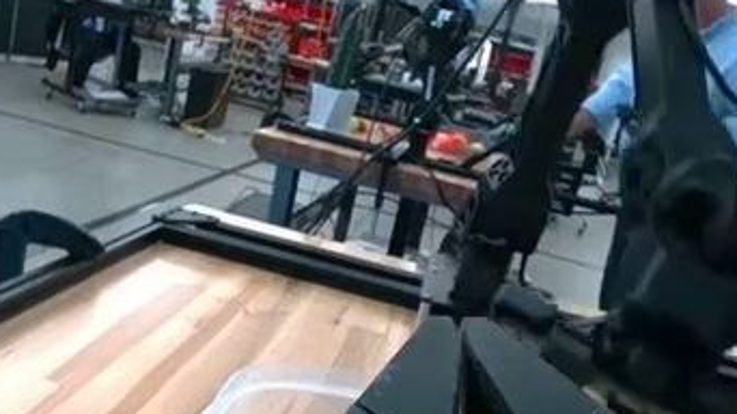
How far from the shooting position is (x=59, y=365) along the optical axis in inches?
18.95

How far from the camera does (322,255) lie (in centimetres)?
81.1

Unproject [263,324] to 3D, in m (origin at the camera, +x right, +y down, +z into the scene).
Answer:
(-0.093, 0.105, 0.627)

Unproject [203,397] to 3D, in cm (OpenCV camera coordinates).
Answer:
(-11.3, 13.1, 48.2)

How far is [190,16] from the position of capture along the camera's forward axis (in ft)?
16.90

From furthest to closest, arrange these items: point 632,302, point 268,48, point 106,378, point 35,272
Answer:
point 268,48, point 35,272, point 106,378, point 632,302

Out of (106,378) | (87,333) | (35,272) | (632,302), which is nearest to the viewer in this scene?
(632,302)

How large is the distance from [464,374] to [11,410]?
1.356 ft

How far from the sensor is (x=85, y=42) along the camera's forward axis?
16.563 ft

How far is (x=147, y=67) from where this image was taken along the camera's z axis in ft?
18.12

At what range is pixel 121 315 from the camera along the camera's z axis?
57.7 cm

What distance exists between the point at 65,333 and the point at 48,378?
0.07 m

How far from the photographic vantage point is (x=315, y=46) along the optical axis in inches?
198.67

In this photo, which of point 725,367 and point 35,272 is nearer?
point 35,272

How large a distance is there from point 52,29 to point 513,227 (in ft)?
16.88

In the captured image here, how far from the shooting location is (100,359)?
0.50 metres

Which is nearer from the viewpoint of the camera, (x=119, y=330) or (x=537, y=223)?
(x=119, y=330)

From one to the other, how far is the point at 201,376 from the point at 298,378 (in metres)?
0.07

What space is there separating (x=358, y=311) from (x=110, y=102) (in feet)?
16.01

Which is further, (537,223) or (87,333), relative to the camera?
(537,223)

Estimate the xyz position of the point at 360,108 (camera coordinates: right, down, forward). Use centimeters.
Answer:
(-1.9, -29.0, 209.3)

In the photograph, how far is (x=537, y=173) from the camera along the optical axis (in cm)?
70.1

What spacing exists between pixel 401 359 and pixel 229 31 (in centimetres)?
531.4
